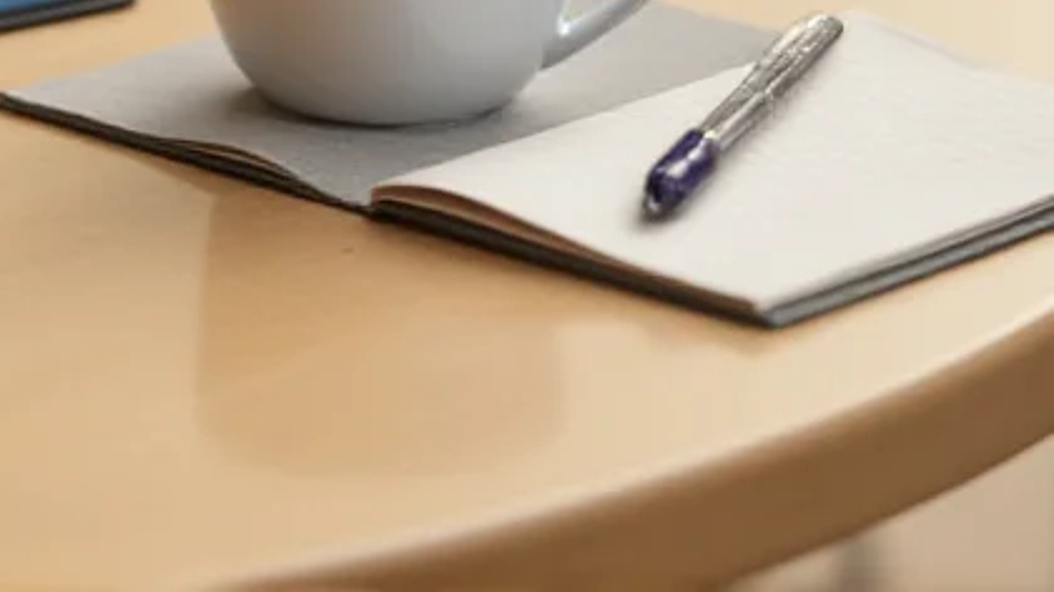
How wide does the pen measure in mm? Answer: 9 millimeters
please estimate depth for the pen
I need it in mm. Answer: 1101 millimeters
